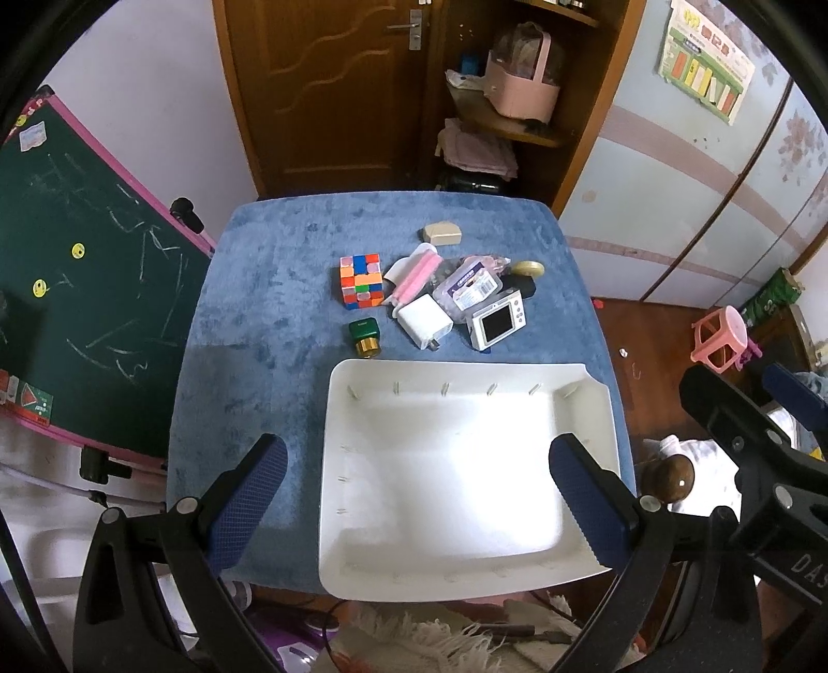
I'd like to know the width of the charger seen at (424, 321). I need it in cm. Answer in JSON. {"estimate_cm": 6.2}
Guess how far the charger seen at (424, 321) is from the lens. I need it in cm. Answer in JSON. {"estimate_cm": 41.3}
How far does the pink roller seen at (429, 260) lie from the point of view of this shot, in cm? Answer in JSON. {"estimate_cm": 40.3}
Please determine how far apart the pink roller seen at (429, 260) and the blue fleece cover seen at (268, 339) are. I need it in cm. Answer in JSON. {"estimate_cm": 24.8}
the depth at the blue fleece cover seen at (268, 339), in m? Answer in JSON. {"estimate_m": 0.419}
